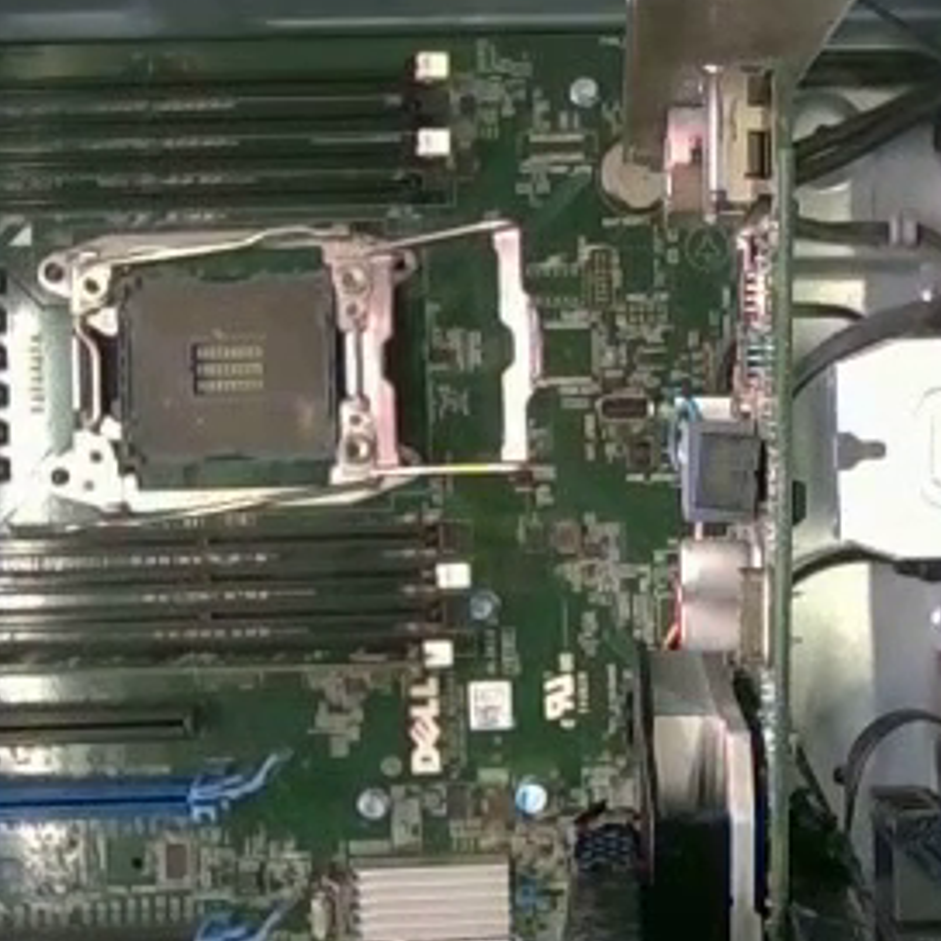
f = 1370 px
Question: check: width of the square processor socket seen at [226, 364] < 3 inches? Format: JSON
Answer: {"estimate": true}

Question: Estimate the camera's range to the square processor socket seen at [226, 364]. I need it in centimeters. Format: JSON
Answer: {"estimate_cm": 37.1}

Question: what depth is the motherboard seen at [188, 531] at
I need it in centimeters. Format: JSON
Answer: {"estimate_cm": 37.1}

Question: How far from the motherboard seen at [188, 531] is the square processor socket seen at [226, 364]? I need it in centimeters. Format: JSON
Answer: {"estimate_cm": 4.6}

